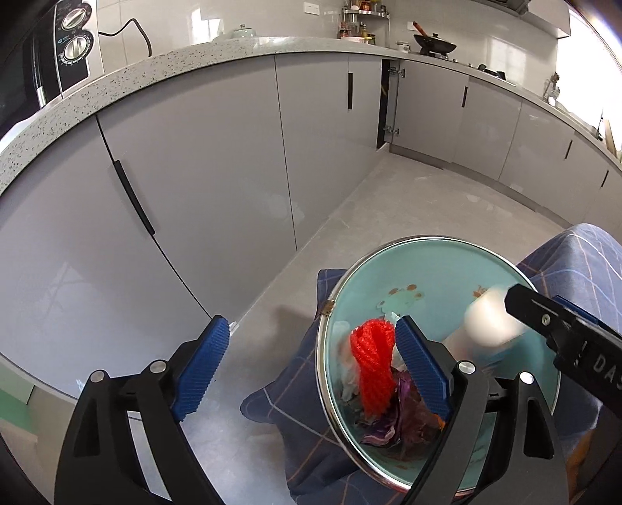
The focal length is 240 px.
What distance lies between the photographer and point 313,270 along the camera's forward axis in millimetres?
916

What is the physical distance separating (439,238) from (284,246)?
25.18 inches

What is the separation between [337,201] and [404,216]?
359mm

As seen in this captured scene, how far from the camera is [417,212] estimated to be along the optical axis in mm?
1158

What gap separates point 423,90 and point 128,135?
159.2cm

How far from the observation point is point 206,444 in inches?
19.28

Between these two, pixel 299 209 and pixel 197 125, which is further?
pixel 299 209

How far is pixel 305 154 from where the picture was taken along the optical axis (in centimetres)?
67.9

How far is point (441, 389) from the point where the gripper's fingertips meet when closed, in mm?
82

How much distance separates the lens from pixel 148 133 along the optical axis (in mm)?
269

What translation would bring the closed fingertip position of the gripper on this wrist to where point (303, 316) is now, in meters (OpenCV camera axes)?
(-0.029, 0.170, 0.655)

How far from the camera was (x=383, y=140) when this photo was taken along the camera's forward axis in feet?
5.13

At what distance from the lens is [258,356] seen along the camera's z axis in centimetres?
69.4

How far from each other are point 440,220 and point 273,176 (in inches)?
36.63

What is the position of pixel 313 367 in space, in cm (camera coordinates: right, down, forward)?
(0.2, 17.2, 34.1)

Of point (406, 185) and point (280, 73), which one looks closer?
point (280, 73)

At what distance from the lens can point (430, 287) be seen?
0.815ft

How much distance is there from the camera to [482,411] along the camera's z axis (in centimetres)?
4.4

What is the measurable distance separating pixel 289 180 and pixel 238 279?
318 millimetres

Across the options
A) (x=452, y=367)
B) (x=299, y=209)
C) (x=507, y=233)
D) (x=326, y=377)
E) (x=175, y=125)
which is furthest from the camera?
(x=507, y=233)

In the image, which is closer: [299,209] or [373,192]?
[299,209]

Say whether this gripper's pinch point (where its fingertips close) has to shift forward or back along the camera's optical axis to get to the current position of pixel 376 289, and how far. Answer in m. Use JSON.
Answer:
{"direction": "forward", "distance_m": 0.104}

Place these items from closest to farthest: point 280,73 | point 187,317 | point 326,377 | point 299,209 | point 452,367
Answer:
point 452,367
point 326,377
point 280,73
point 187,317
point 299,209

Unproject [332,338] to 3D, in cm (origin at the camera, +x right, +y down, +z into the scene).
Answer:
(1.5, 5.8, 16.2)

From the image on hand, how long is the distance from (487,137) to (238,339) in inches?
69.46

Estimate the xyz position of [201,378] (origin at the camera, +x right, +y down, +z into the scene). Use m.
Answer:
(-0.042, 0.047, 0.076)

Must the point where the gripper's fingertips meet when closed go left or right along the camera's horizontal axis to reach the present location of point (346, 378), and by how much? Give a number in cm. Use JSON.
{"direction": "right", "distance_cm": 3.5}
